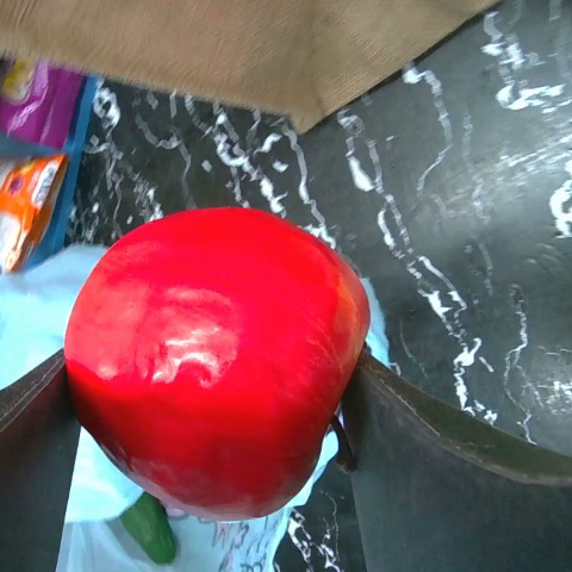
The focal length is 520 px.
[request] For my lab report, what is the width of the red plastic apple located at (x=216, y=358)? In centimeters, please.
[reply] 6.4 cm
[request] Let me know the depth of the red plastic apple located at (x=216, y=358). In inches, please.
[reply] 4.0 in
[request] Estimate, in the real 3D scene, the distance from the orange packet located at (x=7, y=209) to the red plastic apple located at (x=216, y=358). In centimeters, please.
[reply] 44.4 cm
